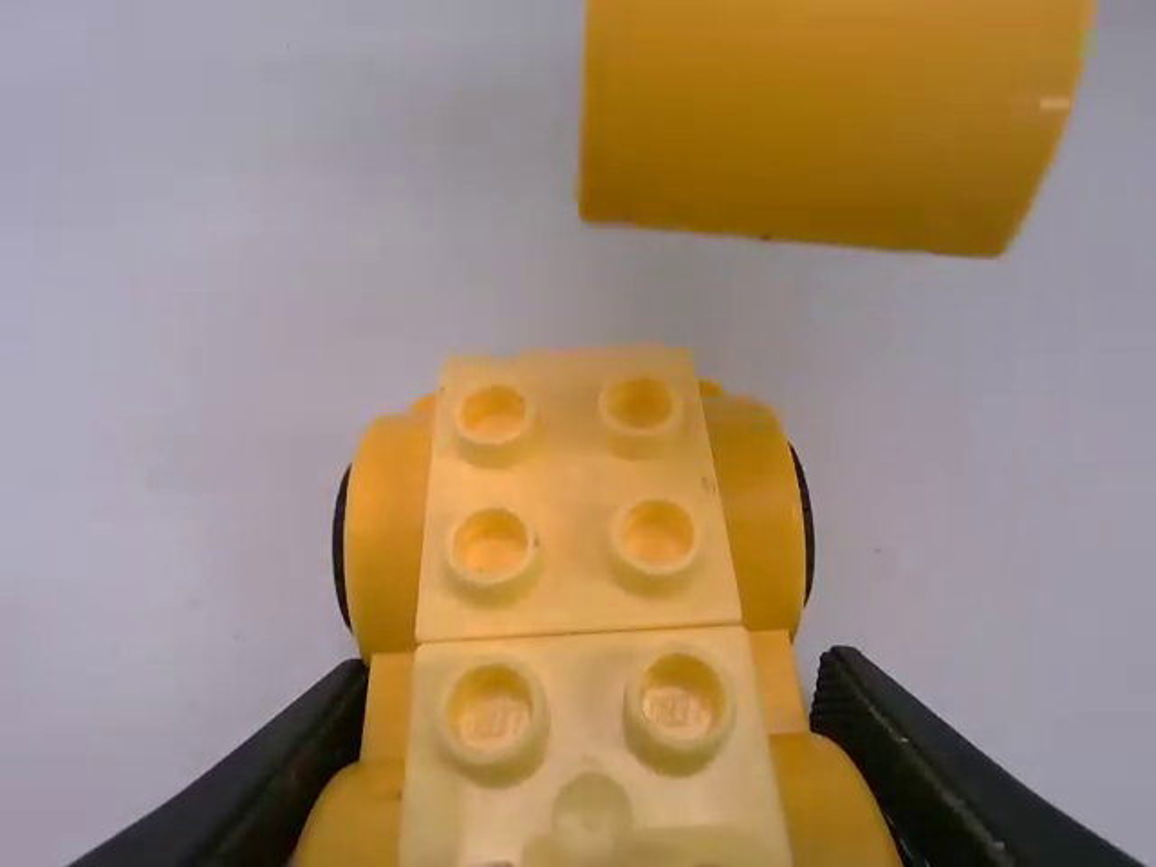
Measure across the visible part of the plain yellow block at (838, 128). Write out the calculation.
Actual span ~ 3.2 cm
Endpoints: (582, 128), (1062, 128)
Span in pixels = 1062 - 582 = 480 px
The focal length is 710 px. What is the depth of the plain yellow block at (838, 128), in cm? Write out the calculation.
Depth = focal length * actual span / span in pixels = 710 * 3.2 / 480 = 4.7 cm
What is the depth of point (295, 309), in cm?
15.1
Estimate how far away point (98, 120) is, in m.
0.190
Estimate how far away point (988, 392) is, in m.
0.139
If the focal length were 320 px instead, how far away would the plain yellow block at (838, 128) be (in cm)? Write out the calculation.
Depth = focal length * actual span / span in pixels = 320 * 3.2 / 480 = 2.1 cm
